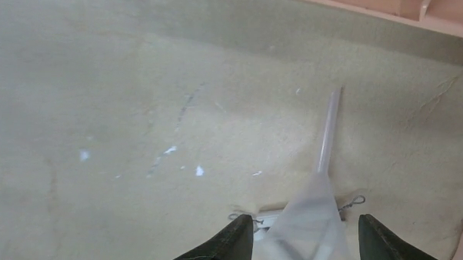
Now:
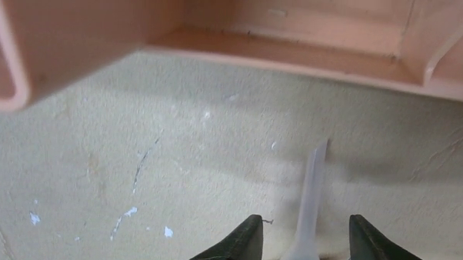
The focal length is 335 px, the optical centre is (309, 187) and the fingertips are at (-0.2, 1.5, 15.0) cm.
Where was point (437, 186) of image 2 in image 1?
[426, 133]
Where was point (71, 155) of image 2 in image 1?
[129, 94]
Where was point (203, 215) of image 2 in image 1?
[232, 154]
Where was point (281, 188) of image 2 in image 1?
[301, 130]
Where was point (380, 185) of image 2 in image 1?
[381, 131]
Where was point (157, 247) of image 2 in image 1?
[187, 186]
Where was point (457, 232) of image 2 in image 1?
[442, 178]
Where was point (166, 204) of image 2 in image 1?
[202, 143]
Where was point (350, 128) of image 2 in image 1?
[359, 78]
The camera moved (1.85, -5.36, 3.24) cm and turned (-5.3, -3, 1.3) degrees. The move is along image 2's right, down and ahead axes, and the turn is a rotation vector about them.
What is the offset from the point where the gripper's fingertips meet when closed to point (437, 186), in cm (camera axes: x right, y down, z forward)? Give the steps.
Same point in image 1: (426, 133)
Lens distortion: small
Without the rotation = (426, 133) rotated by (5.3, 3, -1.3) degrees = (447, 96)
Parallax in y = 96 - 186 = -90 px
Pixels from centre = 96 - 187 = -91 px
Depth = (focal length * move down - pixels from centre * move ahead) / parallax = (335 * (-5.36) - (-91) * 3.24) / (-90) = (-1795.6 - (-294.84)) / (-90) = -1500.76 / (-90) = 16.7 cm
Right of the camera = (x - centre x) * depth / focal length = (437 - 309) * 16.7 / 335 = 6.4 cm
Down from the camera = (y - centre y) * depth / focal length = (186 - 187) * 16.7 / 335 = 0.0 cm
Offset = (right, down, depth) - fingertips = (6.4, 0.0, 16.7) - (-0.2, 1.5, 15.0) = (6.6, -1.5, 1.7) cm
Between the fingers? no
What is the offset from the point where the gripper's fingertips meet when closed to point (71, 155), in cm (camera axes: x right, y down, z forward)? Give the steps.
Same point in image 1: (129, 94)
Lens distortion: small
Without the rotation = (129, 94) rotated by (5.3, 3, -1.3) degrees = (144, 67)
Parallax in y = 67 - 155 = -88 px
Pixels from centre = 67 - 187 = -120 px
Depth = (focal length * move down - pixels from centre * move ahead) / parallax = (335 * (-5.36) - (-120) * 3.24) / (-88) = (-1795.6 - (-388.8)) / (-88) = -1406.8 / (-88) = 16.0 cm
Right of the camera = (x - centre x) * depth / focal length = (71 - 309) * 16.0 / 335 = -11.4 cm
Down from the camera = (y - centre y) * depth / focal length = (155 - 187) * 16.0 / 335 = -1.5 cm
Offset = (right, down, depth) - fingertips = (-11.4, -1.5, 16.0) - (-0.2, 1.5, 15.0) = (-11.2, -3.0, 1.0) cm
Between the fingers? no
